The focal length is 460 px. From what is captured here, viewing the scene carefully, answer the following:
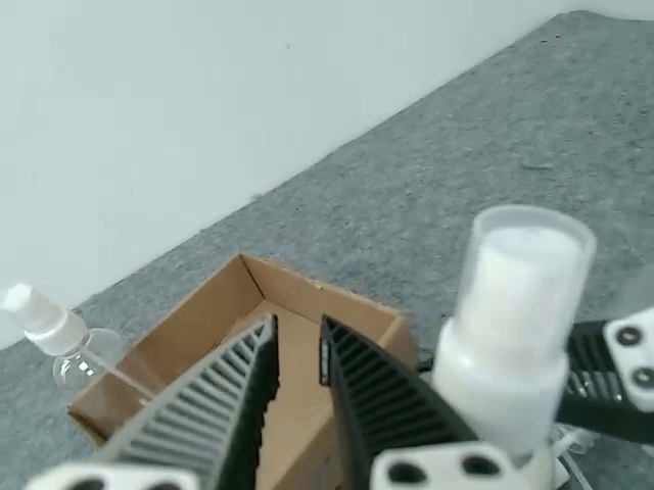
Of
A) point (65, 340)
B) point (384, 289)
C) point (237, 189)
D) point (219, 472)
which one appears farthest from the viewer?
point (237, 189)

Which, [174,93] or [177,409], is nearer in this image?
[177,409]

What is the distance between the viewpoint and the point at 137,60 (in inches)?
17.63

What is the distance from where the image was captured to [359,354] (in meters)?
0.108

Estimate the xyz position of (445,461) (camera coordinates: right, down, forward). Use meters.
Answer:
(0.019, 0.034, 0.073)

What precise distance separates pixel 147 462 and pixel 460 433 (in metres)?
0.054

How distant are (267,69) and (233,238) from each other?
7.69 inches

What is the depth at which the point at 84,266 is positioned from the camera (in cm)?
51.5

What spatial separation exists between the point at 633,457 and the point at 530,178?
27.2cm

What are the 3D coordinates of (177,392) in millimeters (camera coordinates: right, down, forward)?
(-30, 30, 95)

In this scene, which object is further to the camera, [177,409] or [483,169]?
[483,169]

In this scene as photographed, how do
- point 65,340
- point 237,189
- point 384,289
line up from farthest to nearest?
point 237,189 → point 384,289 → point 65,340

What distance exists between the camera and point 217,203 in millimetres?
565

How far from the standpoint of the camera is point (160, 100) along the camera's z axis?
0.476 meters

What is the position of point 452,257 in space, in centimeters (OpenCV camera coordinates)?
(11.6, 0.9, 42.2)

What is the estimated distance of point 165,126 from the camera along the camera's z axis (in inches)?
19.29

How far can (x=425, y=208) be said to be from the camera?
470mm

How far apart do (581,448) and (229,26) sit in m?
0.474

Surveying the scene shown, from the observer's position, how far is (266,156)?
22.61 inches

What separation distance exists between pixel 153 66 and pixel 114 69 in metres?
0.036

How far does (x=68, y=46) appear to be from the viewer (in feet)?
1.357

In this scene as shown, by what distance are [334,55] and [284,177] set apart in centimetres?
16.0

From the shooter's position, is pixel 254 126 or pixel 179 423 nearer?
pixel 179 423
